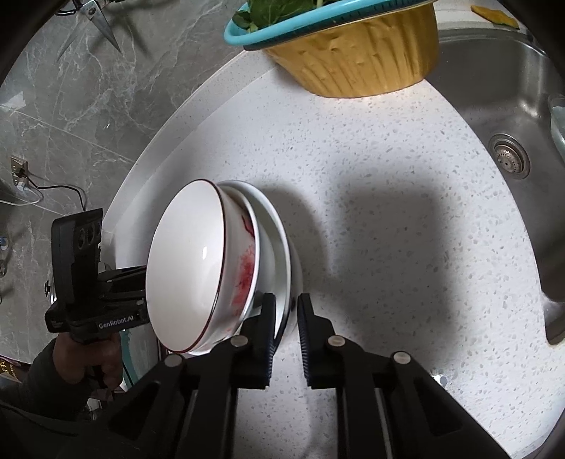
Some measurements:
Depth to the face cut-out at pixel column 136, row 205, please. I can't tell, because I don't see any face cut-out.
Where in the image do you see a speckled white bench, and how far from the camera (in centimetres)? column 388, row 219, 14.7 centimetres
